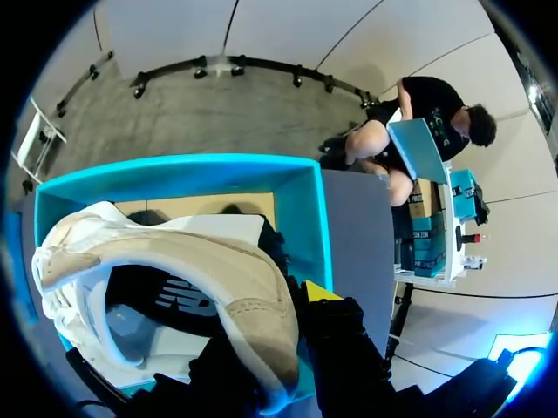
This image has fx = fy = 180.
Prompt: What is the depth separation between the surface at [186, 172] and the surface at [350, 76], the farther of the two? Roughly is fine.
Response: 120 cm

Prompt: Could you check which is nearer to the camera, the open box at [310, 217] or the surface at [362, 91]?
Response: the open box at [310, 217]

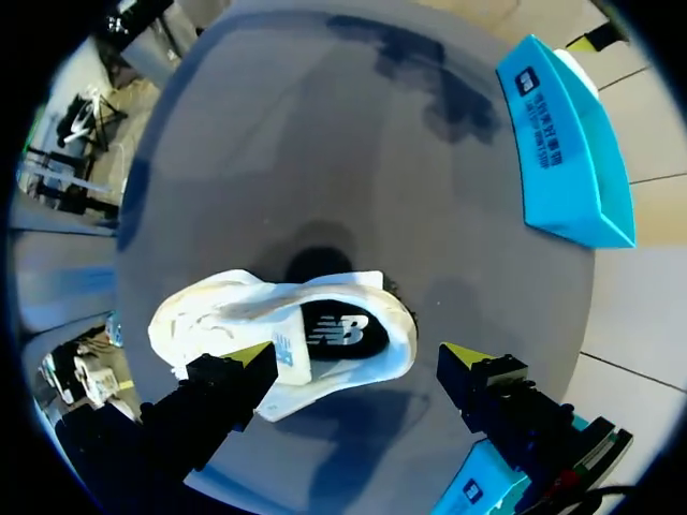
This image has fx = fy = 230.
Prompt: What is the depth separation between the surface at [381, 333] and the surface at [467, 265], the farther of the two? Roughly is fine.
Response: 6 cm

Prompt: Could you check which is nearer to the camera, the dark insole at [340, 329] or the surface at [329, 155]?
Response: the dark insole at [340, 329]

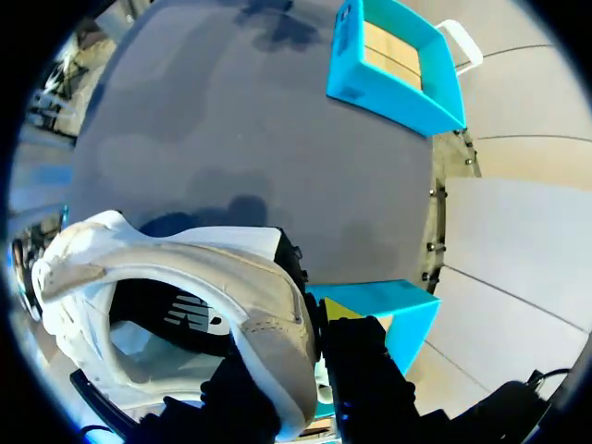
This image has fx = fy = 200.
Prompt: Could you check which is nearer to the camera, the surface at [410, 363] or the surface at [204, 286]?
Response: the surface at [204, 286]

